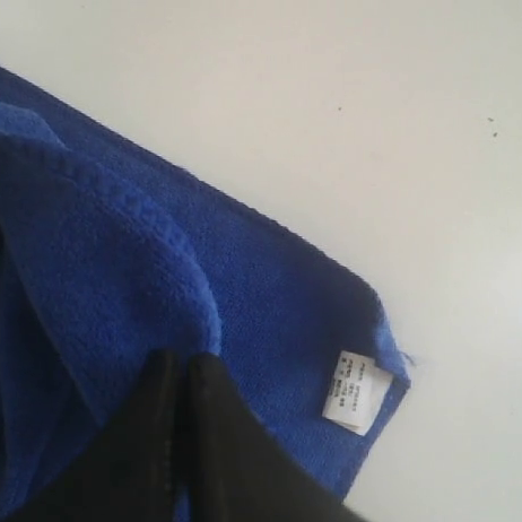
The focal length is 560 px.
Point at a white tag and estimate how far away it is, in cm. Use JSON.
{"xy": [358, 389], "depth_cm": 19.9}
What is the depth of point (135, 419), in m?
0.087
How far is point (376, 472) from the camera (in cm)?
20.1
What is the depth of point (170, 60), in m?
0.239
